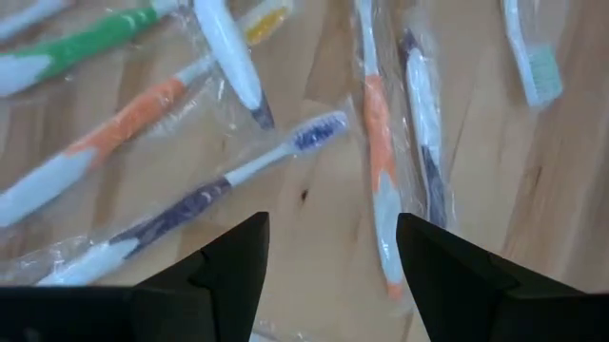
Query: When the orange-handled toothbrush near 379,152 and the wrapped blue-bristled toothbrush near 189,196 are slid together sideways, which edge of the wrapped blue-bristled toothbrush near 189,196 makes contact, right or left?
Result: right
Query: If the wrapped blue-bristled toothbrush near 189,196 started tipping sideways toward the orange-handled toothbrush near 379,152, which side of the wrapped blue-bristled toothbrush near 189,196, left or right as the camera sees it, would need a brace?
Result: right
